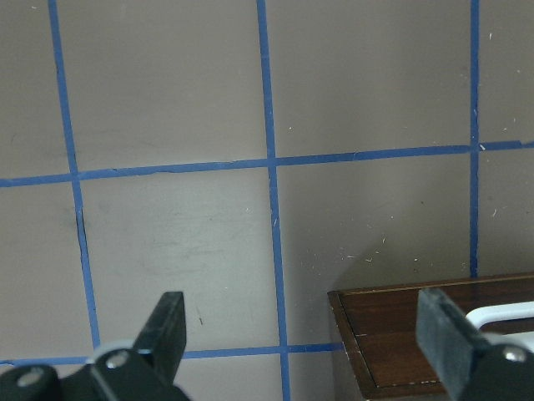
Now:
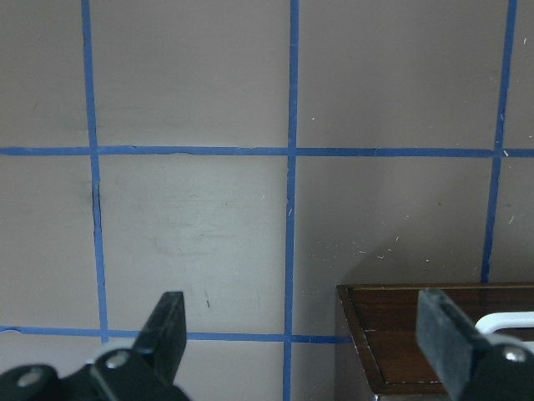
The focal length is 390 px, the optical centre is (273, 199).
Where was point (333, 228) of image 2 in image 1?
[319, 235]
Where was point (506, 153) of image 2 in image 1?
[482, 147]
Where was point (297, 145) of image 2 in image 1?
[276, 155]
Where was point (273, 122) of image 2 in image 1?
[250, 134]
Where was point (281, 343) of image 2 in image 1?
[277, 355]
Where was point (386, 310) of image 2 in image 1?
[377, 313]
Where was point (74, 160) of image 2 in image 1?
[56, 188]
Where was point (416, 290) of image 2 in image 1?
[407, 290]
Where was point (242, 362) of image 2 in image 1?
[239, 378]
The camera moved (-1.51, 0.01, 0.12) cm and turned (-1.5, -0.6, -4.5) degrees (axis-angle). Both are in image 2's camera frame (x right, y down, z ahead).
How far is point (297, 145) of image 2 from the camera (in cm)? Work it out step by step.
In image 1: (276, 155)
Lens distortion: small
Without the rotation = (276, 155) rotated by (1.5, 0.6, 4.5) degrees = (284, 145)
Shift in x = 284 − 297 = -13 px
Pixels from centre = 284 − 273 = 11 px
Depth = (focal length × move right − pixels from centre × move ahead) / shift = (390 × (-1.51) − 11 × 0.12) / (-13) = (-588.9 − 1.32) / (-13) = -590.22 / (-13) = 45.4 cm
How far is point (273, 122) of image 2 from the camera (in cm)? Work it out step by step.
In image 1: (250, 134)
Lens distortion: small
Without the rotation = (250, 134) rotated by (1.5, 0.6, 4.5) degrees = (260, 122)
Shift in x = 260 − 273 = -13 px
Pixels from centre = 260 − 273 = -13 px
Depth = (focal length × move right − pixels from centre × move ahead) / shift = (390 × (-1.51) − (-13) × 0.12) / (-13) = (-588.9 − (-1.56)) / (-13) = -587.34 / (-13) = 45.2 cm
